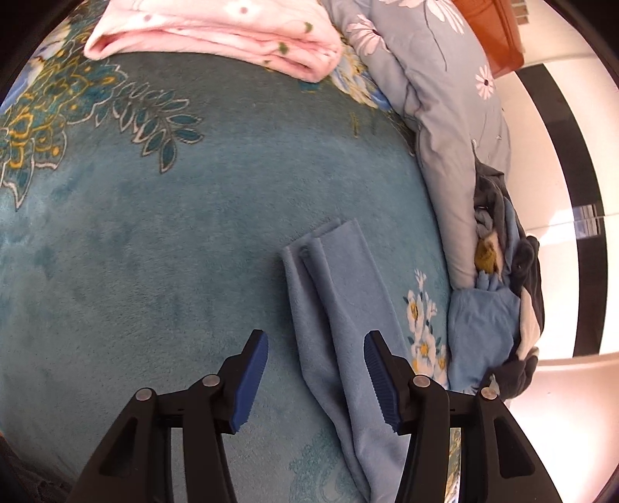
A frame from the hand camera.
[request] Which of point x=409, y=278 and point x=246, y=194 is the camera farther from?
[reply] Point x=409, y=278.
[request] Which of the grey-blue floral duvet seen at x=437, y=96 and the teal blanket seen at x=154, y=252 is the camera farther from?
[reply] The grey-blue floral duvet.
[request] Which of point x=453, y=105 and point x=183, y=279 is the camera farther from?
[reply] Point x=453, y=105.
[request] Which of point x=444, y=347 and point x=164, y=207 is the camera farther from?
[reply] Point x=444, y=347.
[request] Along the viewing direction, how far away is point x=405, y=98? No need to be exact.
[reply] 306 mm.
[request] Estimate how far the grey-blue floral duvet seen at x=437, y=96 lies from point x=444, y=347 in the physical scene. No need to be exact.
[reply] 410 mm.
[request] From point x=164, y=207, how far is the teal blanket seen at x=154, y=252? No need to be exact.
[reply] 28 mm.
[request] Estimate the distance that separates point x=409, y=278 and point x=183, y=279. No need to be exact.
[reply] 248 mm.
